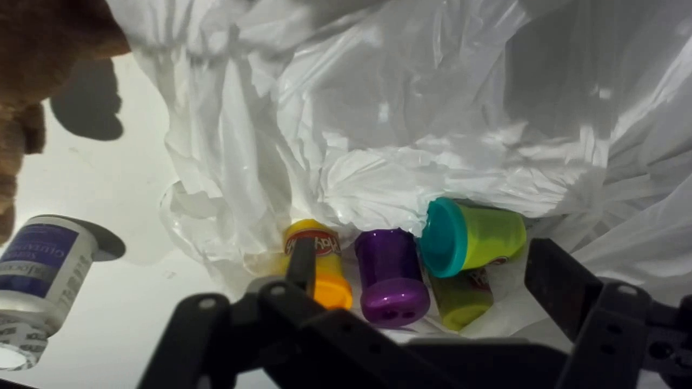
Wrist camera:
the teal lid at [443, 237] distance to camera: 24.7 cm.
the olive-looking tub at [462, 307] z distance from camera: 25.6 cm.
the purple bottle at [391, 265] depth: 25.6 cm.
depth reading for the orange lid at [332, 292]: 24.2 cm.
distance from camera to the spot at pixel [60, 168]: 23.2 cm.
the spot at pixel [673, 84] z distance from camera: 21.4 cm.
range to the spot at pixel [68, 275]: 24.3 cm.
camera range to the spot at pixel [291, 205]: 25.2 cm.
